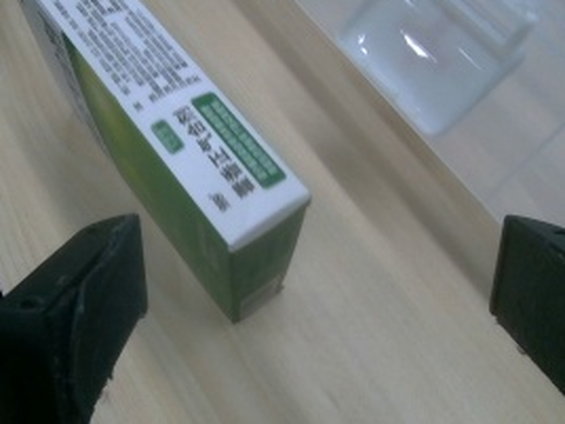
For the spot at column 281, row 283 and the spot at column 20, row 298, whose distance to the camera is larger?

The spot at column 281, row 283

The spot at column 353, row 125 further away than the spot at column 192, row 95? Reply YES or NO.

YES

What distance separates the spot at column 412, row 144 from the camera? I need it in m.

0.253 m

